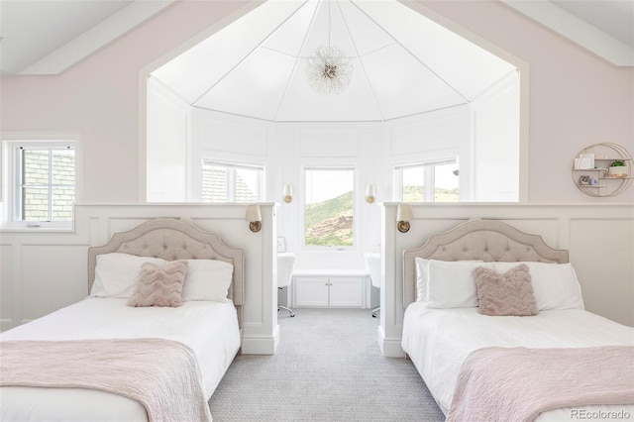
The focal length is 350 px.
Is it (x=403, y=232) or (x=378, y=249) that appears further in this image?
(x=378, y=249)

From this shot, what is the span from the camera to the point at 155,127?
357 centimetres

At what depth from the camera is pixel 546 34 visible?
10.2 ft

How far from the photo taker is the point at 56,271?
10.8 ft

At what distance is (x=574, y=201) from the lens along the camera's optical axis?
3.12 meters

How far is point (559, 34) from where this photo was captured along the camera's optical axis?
121 inches

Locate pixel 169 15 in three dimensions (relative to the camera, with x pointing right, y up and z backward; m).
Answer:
(-1.37, 1.82, -3.25)

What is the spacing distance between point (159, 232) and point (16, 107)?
1.90 metres

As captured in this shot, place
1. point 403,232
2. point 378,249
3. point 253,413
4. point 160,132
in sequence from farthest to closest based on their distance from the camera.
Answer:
point 378,249 > point 160,132 > point 403,232 > point 253,413

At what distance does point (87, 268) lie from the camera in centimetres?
320

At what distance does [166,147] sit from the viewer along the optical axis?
12.7 feet

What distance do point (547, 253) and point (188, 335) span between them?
114 inches

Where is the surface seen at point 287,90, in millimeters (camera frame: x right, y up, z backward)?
(-390, 1606, -4664)

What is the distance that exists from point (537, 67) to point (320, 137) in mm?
2708

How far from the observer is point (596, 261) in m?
3.10

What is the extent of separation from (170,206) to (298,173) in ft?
7.17

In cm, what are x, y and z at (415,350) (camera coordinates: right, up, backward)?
(69, -98, -246)

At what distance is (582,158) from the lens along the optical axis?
3055mm

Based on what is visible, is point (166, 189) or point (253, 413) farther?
point (166, 189)

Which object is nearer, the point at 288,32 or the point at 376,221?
the point at 288,32

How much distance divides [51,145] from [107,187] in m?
0.85

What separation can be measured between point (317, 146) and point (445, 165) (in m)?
1.77

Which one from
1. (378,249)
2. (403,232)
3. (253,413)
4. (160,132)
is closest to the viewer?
(253,413)
